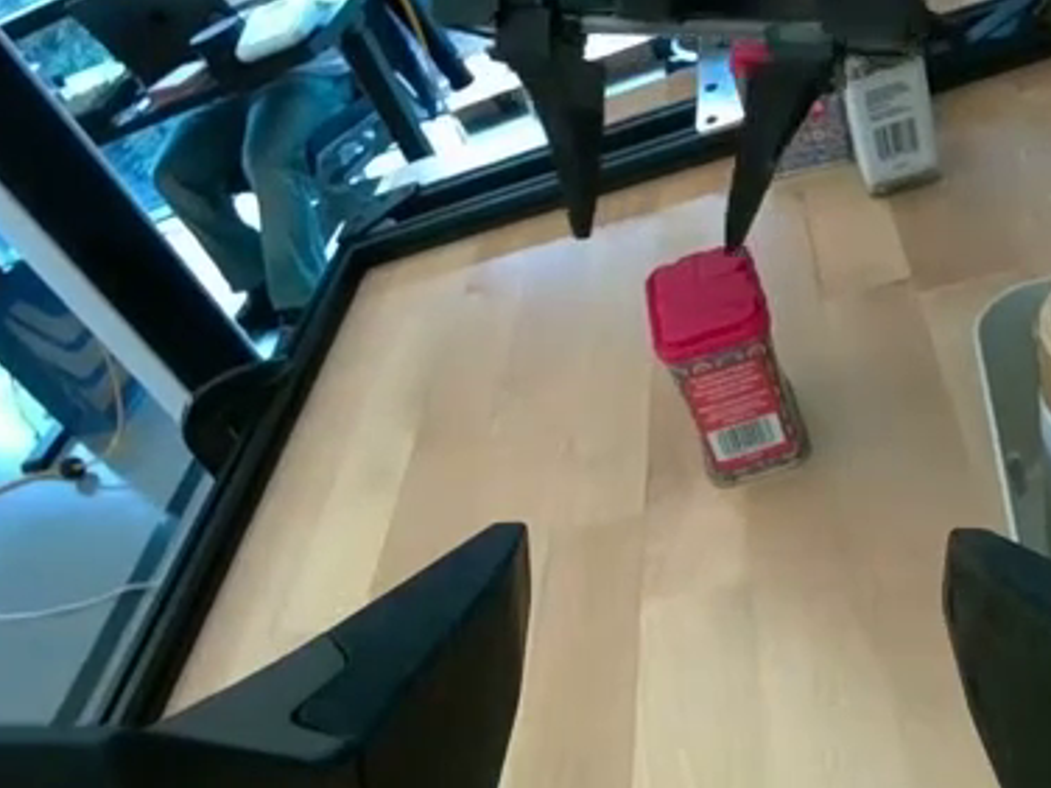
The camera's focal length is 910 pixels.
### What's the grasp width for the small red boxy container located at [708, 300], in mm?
I'd estimate 38 mm.

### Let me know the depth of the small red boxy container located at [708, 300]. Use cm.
Depth: 36.2 cm.

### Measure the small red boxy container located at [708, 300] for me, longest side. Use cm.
9.8 cm or so.

